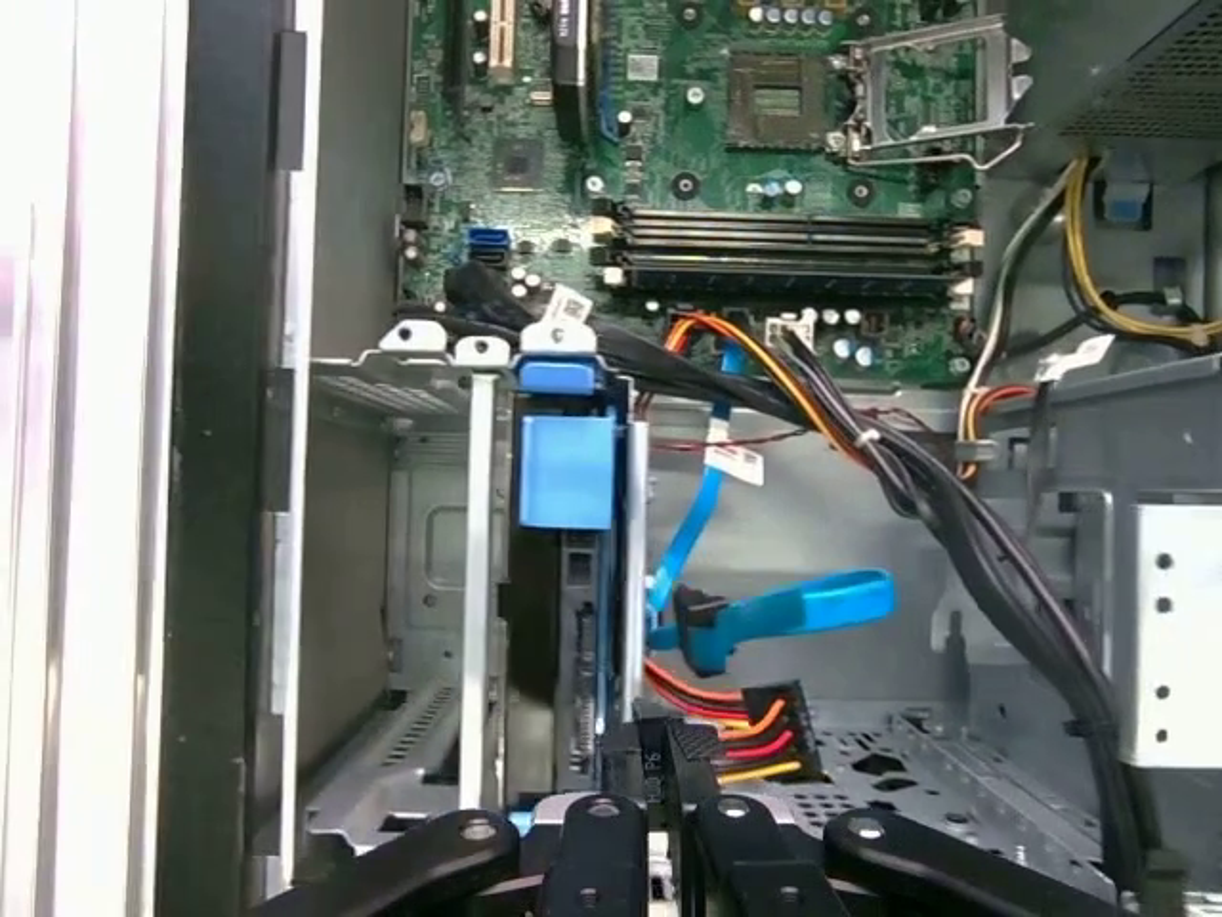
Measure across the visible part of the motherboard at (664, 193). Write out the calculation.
True span ≈ 24.0 cm
Endpoints: (405, 193), (976, 193)
Span in pixels = 976 − 405 = 571 px
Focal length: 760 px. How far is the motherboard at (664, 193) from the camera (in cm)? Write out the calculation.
Distance from the camera = focal length × true span / span in pixels = 760 × 24.0 / 571 = 31.9 cm
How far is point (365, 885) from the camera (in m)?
0.09
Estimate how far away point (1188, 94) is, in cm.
26.1
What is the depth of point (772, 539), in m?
0.34
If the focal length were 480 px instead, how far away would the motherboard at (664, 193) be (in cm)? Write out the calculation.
Distance from the camera = focal length × true span / span in pixels = 480 × 24.0 / 571 = 20.2 cm
